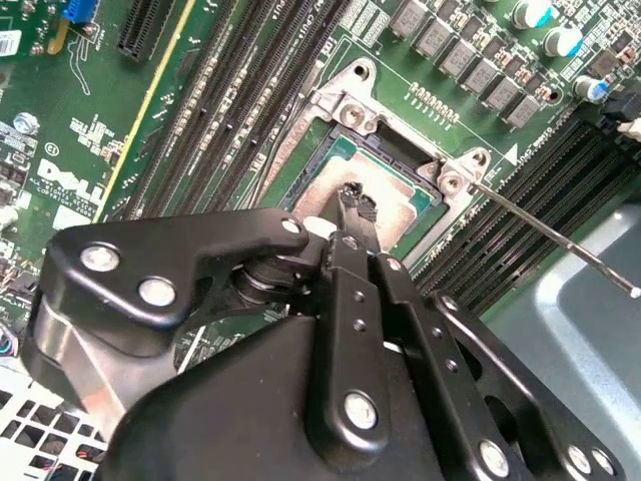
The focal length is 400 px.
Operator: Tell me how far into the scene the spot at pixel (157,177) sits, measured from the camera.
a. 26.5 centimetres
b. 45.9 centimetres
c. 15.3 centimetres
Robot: c
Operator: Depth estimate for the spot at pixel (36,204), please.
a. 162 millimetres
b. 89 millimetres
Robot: a
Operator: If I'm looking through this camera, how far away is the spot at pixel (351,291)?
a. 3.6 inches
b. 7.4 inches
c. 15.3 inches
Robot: a
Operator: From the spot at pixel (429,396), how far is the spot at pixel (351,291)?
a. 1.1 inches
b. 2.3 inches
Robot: a
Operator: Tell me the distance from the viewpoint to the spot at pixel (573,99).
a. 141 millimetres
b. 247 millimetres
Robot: a
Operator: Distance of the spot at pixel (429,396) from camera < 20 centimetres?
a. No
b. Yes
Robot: b
